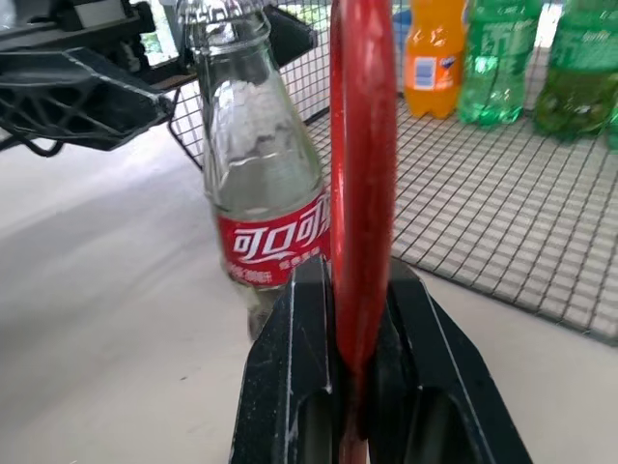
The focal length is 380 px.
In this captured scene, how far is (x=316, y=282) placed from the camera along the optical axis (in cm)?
7.3

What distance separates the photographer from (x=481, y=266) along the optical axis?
0.806 ft

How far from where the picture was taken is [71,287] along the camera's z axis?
279mm

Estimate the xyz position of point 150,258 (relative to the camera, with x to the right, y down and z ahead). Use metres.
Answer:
(-0.118, 0.020, 0.293)

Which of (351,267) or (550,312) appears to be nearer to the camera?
(351,267)

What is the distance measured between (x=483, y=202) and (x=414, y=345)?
269 millimetres

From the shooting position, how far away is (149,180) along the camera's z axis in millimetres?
390

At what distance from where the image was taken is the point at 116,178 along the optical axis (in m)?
0.40

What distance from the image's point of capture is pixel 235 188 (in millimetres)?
141

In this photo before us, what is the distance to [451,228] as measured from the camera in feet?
0.91

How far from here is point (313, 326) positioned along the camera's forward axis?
0.06m

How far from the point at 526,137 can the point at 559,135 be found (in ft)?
0.09

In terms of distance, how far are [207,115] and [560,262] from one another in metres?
0.23

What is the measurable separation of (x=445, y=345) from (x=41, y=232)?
0.39 metres

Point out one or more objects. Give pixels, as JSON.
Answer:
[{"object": "red bottle opener", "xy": [359, 165]}]

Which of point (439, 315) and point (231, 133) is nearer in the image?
point (439, 315)

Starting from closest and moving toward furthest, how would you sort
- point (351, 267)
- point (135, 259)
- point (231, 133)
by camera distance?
point (351, 267) → point (231, 133) → point (135, 259)

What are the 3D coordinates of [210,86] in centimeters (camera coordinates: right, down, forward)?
(-3.1, -4.8, 12.6)
